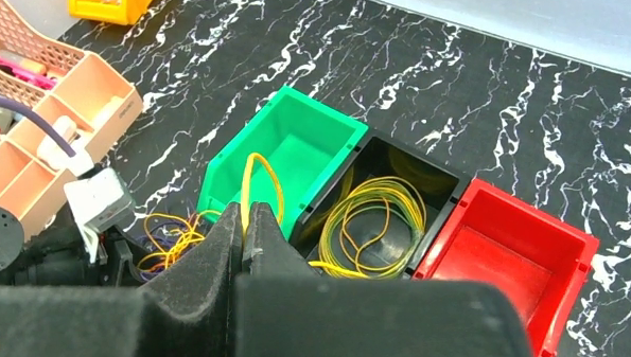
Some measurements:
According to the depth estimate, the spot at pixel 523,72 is 657 millimeters from the camera.
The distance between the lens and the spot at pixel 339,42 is 709 millimeters.
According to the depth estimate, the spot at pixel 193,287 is 78 millimeters from the camera.
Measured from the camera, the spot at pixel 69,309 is 31 millimeters away.
